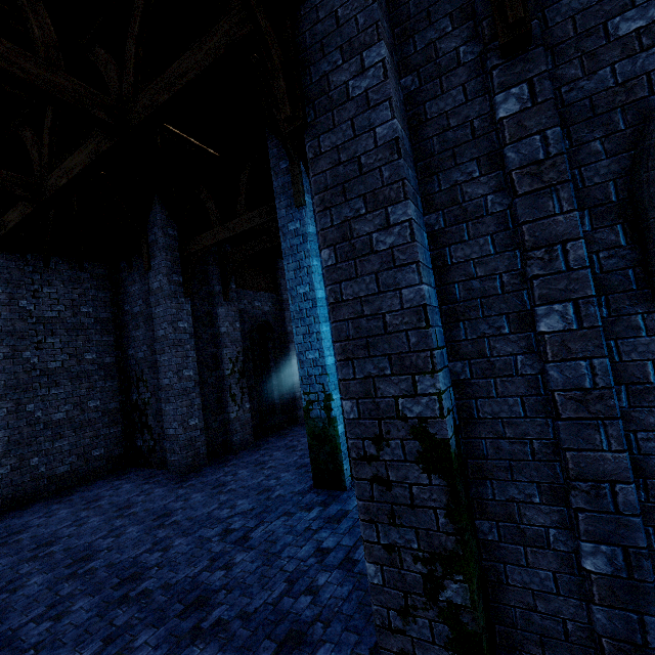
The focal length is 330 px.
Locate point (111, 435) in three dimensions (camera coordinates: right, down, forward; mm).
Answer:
(-7219, 3601, 10922)

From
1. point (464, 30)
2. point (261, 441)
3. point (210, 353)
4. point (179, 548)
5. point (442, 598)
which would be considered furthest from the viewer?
point (261, 441)

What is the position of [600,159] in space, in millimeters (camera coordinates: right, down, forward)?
(2204, -1360, 2646)

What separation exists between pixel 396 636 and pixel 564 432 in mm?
2381

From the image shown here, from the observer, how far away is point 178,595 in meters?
4.38

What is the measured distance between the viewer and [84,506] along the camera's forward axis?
8.16m

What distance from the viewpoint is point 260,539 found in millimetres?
5492

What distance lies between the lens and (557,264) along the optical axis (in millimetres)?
2736

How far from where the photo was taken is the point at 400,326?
117 inches

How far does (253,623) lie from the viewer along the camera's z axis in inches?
146

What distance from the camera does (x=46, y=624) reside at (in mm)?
4172

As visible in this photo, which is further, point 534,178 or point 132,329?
point 132,329

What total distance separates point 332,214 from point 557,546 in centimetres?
361

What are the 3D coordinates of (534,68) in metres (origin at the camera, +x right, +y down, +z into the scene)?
(1.78, -2.23, 2.81)

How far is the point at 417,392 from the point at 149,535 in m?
6.21

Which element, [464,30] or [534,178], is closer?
[534,178]

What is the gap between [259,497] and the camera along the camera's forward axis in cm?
715

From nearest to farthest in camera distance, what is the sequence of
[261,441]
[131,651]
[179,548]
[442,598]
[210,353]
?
1. [442,598]
2. [131,651]
3. [179,548]
4. [210,353]
5. [261,441]

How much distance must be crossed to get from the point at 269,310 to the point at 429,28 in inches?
465

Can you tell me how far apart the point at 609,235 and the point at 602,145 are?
73cm

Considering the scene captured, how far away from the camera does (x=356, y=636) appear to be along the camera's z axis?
11.0 ft

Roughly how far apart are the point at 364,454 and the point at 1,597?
618 centimetres

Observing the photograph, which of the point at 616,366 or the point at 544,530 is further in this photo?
the point at 544,530
